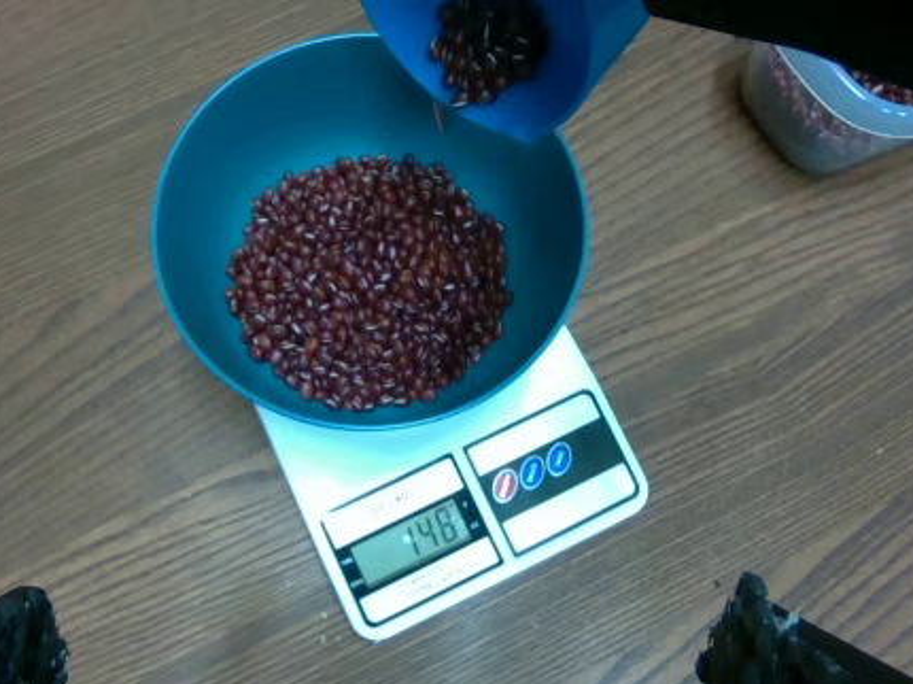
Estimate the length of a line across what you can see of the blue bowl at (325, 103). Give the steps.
Real span ≈ 15.4 cm
Edges: (274, 408), (432, 117)
Span in pixels = √((432 − 274)² + (408 − 117)²) = 331 px
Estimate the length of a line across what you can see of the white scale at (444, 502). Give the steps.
Real span ≈ 15.2 cm
Edges: (311, 530), (601, 393)
Span in pixels = √((601 − 311)² + (530 − 393)²) = 321 px
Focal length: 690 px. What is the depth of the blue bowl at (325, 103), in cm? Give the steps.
Depth = focal length × real span ÷ span in pixels = 690 × 15.4 ÷ 331 = 32.1 cm
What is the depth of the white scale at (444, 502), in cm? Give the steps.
Depth = focal length × real span ÷ span in pixels = 690 × 15.2 ÷ 321 = 32.7 cm
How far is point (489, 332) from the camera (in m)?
0.31
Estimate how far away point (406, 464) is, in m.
0.32
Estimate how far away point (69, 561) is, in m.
0.33
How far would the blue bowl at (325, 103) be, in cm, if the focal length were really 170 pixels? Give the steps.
Depth = focal length × real span ÷ span in pixels = 170 × 15.4 ÷ 331 = 7.9 cm
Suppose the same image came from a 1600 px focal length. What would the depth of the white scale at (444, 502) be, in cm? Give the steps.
Depth = focal length × real span ÷ span in pixels = 1600 × 15.2 ÷ 321 = 75.8 cm
